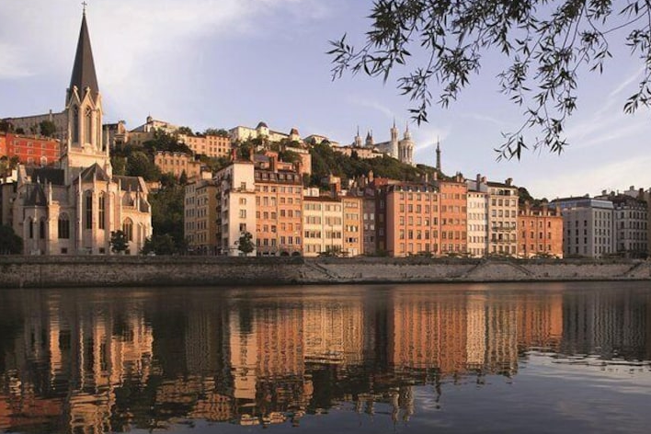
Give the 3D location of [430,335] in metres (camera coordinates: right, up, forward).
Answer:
(4.85, -5.44, 33.97)

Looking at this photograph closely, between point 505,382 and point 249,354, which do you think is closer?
point 505,382

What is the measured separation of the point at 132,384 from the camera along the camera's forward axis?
2099cm

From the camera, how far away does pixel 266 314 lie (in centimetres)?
4645

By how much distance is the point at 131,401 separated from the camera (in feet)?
61.6

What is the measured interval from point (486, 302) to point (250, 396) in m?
42.6

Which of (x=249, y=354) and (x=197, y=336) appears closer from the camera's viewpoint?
(x=249, y=354)

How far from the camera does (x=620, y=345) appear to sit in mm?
30626

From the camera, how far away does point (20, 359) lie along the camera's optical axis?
85.8ft

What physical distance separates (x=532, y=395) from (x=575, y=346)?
11.9m

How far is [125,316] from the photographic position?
44.6 metres

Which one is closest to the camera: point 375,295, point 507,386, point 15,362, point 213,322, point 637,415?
point 637,415

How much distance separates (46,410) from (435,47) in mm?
12990

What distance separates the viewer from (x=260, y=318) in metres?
43.0

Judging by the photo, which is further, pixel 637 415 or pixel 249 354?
pixel 249 354

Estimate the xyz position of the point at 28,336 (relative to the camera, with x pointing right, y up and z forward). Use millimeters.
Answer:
(-13470, -5408, 34173)

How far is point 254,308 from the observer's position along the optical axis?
51627 mm

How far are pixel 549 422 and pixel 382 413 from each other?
12.4 feet

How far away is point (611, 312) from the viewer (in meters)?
49.3

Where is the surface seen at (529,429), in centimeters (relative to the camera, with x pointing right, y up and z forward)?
(437, -457, 1580)

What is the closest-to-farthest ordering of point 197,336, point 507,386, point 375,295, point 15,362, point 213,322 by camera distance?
1. point 507,386
2. point 15,362
3. point 197,336
4. point 213,322
5. point 375,295

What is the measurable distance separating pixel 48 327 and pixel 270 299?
2751cm

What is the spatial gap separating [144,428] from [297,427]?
128 inches
